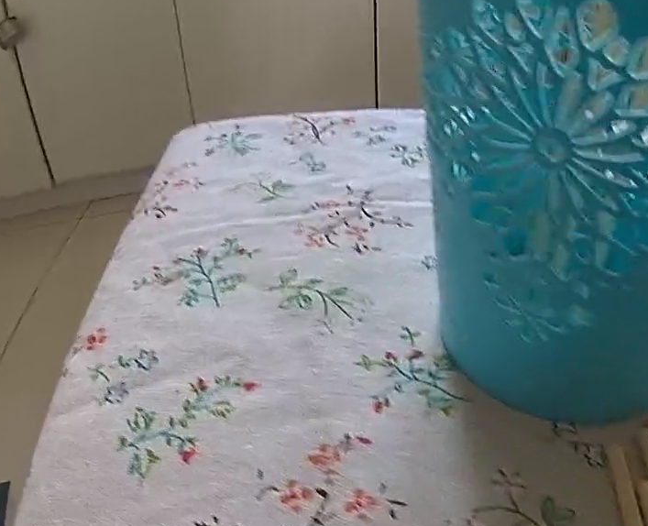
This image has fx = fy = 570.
what is distance between the spot at pixel (x=329, y=17) and the spot at pixel (x=528, y=131)
Answer in cm. A rough figure will do. Write numbers in words. -> ninety-six centimetres
What is the true 3D distance from the floral-clothed bench at pixel (x=326, y=352) to the teal perforated plastic bin at pixel (x=594, y=187), in cm? A rough figure will do. Write numbers in words. -> twelve centimetres
From the camera's viewpoint, is the floral-clothed bench at pixel (x=326, y=352) closer in than the teal perforated plastic bin at pixel (x=594, y=187)? Return a boolean. -> false
Guess how far the spot at pixel (x=316, y=41) is from the lens. Answer in cm. A rough figure will do. Write numbers in words. -> one hundred one centimetres
